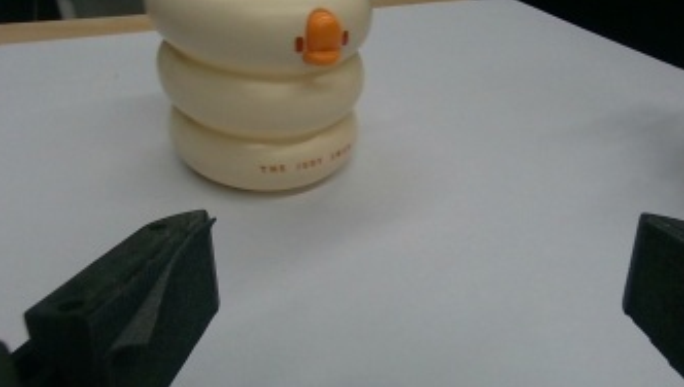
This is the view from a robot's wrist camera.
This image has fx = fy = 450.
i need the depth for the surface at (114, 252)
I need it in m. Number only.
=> 0.074
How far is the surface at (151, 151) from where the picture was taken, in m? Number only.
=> 0.260
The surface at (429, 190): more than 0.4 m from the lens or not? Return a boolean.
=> false
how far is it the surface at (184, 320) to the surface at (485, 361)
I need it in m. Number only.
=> 0.133
